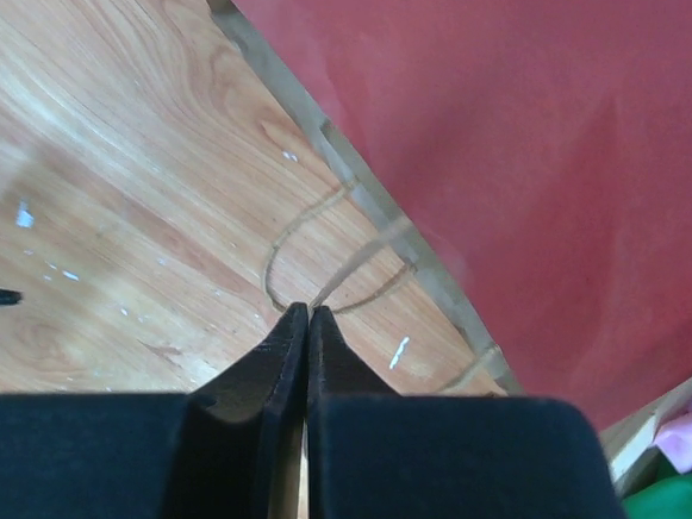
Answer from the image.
How far are the surface at x=668, y=301 and the surface at x=474, y=345 from each other? Roughly is fine.
=> Around 144 mm.
How far are the surface at x=431, y=13 and the surface at x=337, y=268 from each other? Roughly is fine.
=> Around 176 mm.
How far are the surface at x=486, y=244 and the surface at x=172, y=206 from each other? Roughly is fine.
=> Around 188 mm.
What's the depth of the surface at x=431, y=13 in this frame? Roughly is fine.
=> Around 163 mm.
Along the viewing direction, how far away is the surface at x=486, y=244? Roughly is fine.
=> Around 185 mm.
What's the camera's distance to the surface at x=474, y=345? Roughly is fine.
=> Around 343 mm.
Is it the surface at x=337, y=268 or the surface at x=668, y=301 that's farther from the camera?
=> The surface at x=337, y=268.
